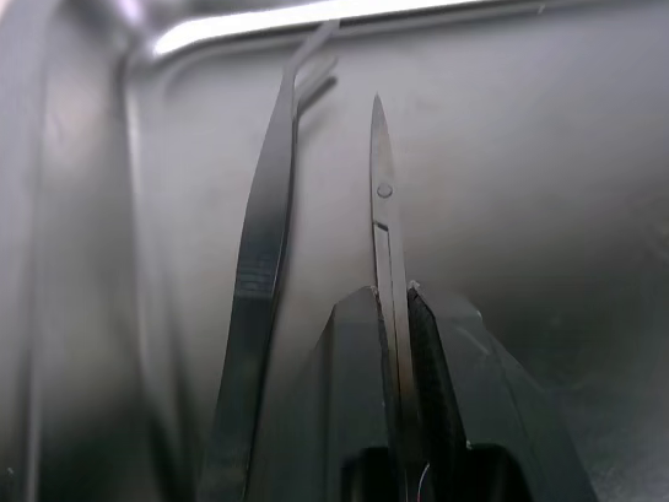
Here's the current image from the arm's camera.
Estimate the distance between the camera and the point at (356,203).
11.7 cm
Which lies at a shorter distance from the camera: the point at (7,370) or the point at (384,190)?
the point at (7,370)
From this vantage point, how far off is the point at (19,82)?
11.2 cm
